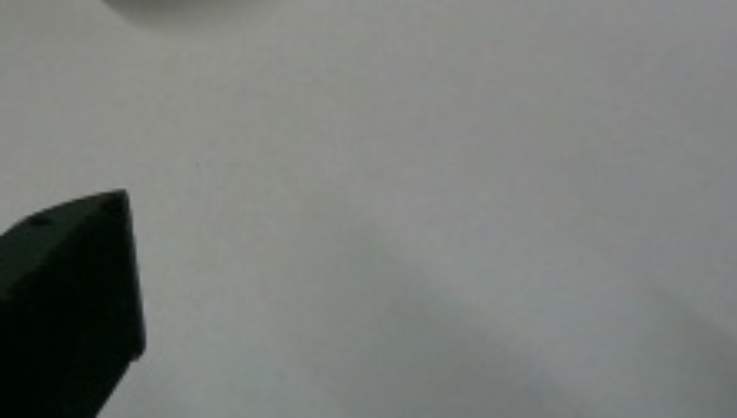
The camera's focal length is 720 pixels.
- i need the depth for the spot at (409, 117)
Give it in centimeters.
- Maybe 15.5 cm.
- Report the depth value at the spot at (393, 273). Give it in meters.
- Its depth is about 0.135 m.
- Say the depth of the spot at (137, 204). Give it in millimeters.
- It's 157 mm away.
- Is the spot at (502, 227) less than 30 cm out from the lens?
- Yes
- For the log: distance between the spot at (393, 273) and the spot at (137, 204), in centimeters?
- Around 6.0 cm, point to point.
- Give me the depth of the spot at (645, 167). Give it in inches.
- The camera is 5.4 in from the spot at (645, 167).
